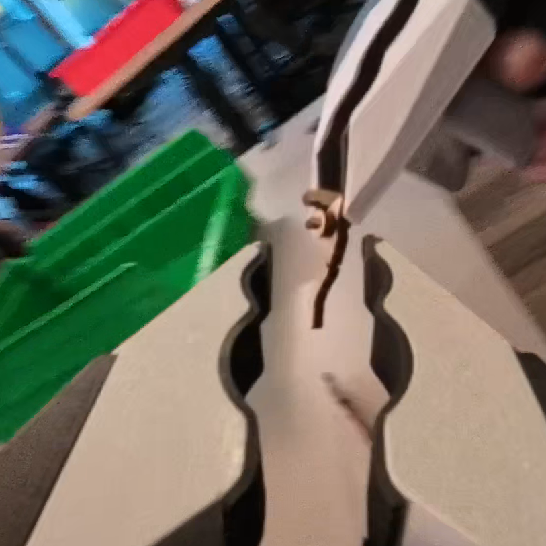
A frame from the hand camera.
point (18, 484) distance from lens	7.3 centimetres
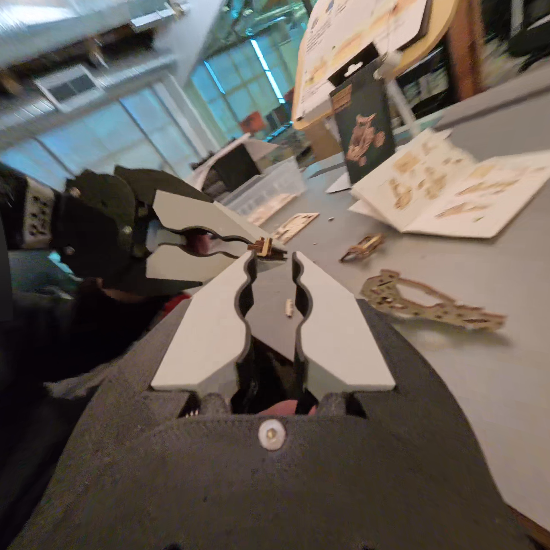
point (98, 100) distance from lens	357.3 centimetres
